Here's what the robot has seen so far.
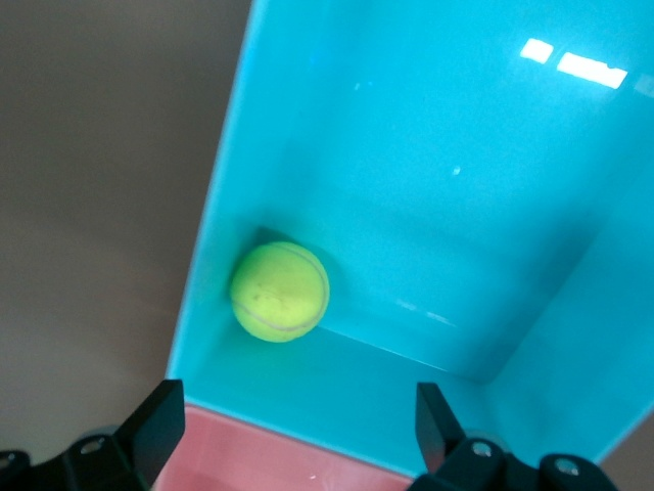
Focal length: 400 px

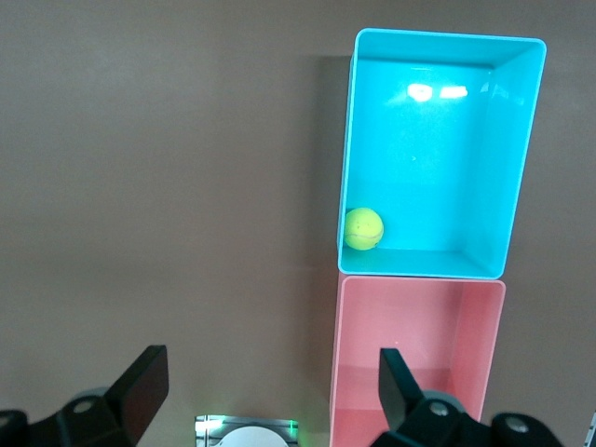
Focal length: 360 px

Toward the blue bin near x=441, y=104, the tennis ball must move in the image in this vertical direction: up.
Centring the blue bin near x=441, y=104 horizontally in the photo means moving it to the left.
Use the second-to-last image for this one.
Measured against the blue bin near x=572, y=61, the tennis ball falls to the left in the image.
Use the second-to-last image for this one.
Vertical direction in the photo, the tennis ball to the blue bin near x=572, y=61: up.
